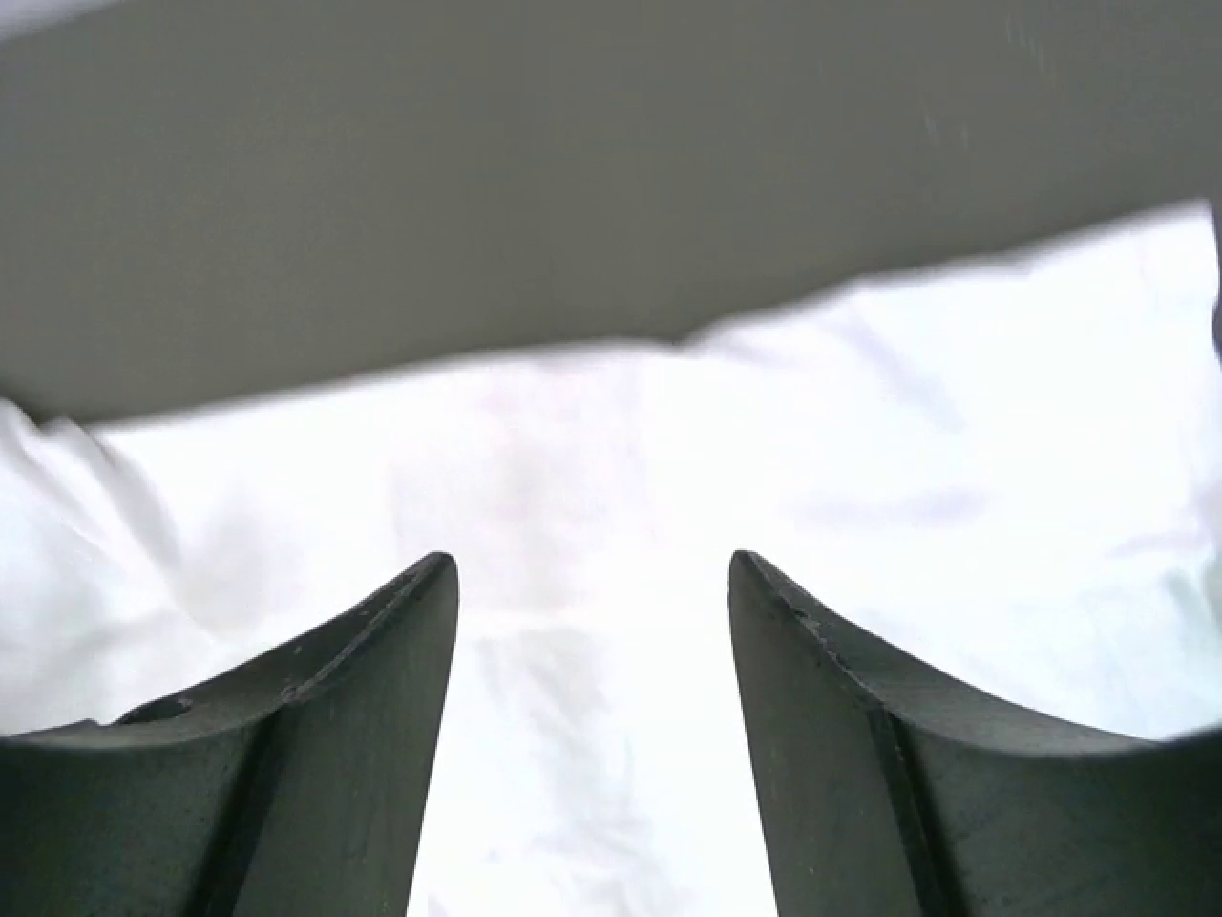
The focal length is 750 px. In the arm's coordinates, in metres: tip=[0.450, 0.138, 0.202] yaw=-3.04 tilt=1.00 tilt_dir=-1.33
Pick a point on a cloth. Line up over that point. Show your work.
Cloth: at (974, 449)
Going straight down, the gripper lands at: (684, 558)
Error right in the picture ≈ 0.119 m
Error up in the picture ≈ 0.044 m
Picture right, in the arm's axes = (cos(yaw), sin(yaw)) = (cos(-3.04), sin(-3.04)) = (-0.995, -0.101)
Picture up, in the arm's axes = (-sin(yaw), cos(yaw)) = (0.101, -0.995)
Move = error right × picture right + error up × picture up = 0.119 × (-0.995, -0.101) + 0.044 × (0.101, -0.995) = (-0.114, -0.056) m
New position = tip + move = (0.450, 0.138) + (-0.114, -0.056) = (0.336, 0.082) m
Distance to move = √((-0.114)² + (-0.056)²) = 0.127 m
Lined up to begin with (within 0.02 m)? 0.127 ≥ 0.02, so no
